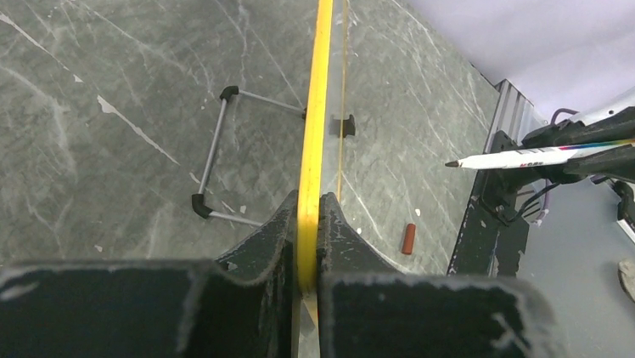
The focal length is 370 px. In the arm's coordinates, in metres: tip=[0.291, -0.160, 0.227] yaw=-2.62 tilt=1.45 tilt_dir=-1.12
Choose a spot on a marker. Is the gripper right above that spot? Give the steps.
Marker: pixel (531, 157)
Spot straight below the gripper: (196, 291)
Gap right in the picture ≈ 0.130 m
Gap up in the picture ≈ 0.048 m
Picture right, in the arm's axes = (cos(yaw), sin(yaw)) = (cos(-2.62), sin(-2.62)) = (-0.867, -0.498)
Picture up, in the arm's axes = (-sin(yaw), cos(yaw)) = (0.498, -0.867)
Move = gap right × picture right + gap up × picture up = 0.130 × (-0.867, -0.498) + 0.048 × (0.498, -0.867) = (-0.089, -0.106) m
New position = tip + move = (0.291, -0.160) + (-0.089, -0.106) = (0.202, -0.266) m
Distance to move = √((-0.089)² + (-0.106)²) = 0.138 m
Lined up (within 0.02 m)? 0.138 ≥ 0.02, so no
